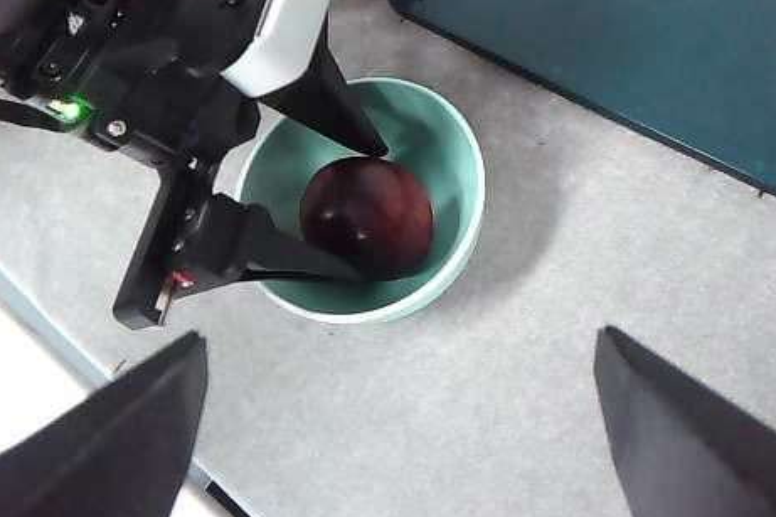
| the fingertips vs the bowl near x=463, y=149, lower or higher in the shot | Lower. |
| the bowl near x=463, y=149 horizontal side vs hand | Right. |
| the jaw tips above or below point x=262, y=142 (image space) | Below. |
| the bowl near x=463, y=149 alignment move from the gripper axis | 2.9 centimetres right / 4.6 centimetres down. |
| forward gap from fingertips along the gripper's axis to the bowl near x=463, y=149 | 22.8 centimetres. |
